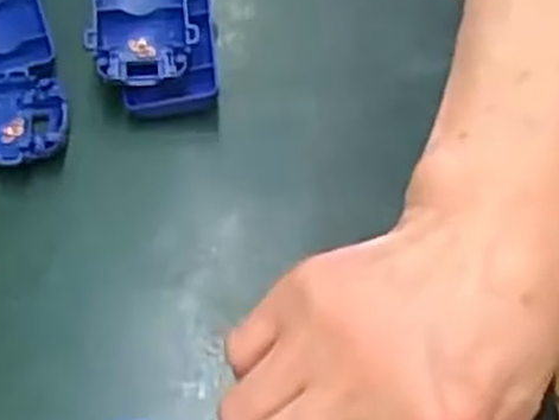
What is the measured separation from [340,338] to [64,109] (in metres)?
0.204

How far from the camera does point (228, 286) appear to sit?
37.5 cm

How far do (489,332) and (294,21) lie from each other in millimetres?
233

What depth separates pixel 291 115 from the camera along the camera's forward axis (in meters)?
0.414

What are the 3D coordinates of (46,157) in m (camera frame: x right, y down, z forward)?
(-0.104, -0.023, 0.389)

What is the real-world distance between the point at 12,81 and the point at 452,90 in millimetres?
211

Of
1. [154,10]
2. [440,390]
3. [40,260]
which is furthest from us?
[154,10]

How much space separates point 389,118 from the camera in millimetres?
415

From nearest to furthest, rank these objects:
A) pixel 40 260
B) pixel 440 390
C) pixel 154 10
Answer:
pixel 440 390 < pixel 40 260 < pixel 154 10

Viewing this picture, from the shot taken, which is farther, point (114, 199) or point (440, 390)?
point (114, 199)

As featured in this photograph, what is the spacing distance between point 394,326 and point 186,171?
0.562ft

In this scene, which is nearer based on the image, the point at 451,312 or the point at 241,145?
the point at 451,312

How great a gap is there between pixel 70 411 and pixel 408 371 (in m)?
0.153

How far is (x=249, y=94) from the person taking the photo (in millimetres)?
418

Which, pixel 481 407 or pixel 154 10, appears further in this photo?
pixel 154 10

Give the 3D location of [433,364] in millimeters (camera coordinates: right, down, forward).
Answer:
(39, 40, 245)

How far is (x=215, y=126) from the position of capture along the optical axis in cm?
41.1

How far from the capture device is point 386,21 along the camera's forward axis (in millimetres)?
442

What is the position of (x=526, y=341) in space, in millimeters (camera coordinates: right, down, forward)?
(66, 35, 259)

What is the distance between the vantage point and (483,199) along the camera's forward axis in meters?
0.280

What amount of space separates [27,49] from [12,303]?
0.434 feet

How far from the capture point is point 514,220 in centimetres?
27.5

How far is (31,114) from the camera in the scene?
1.336ft
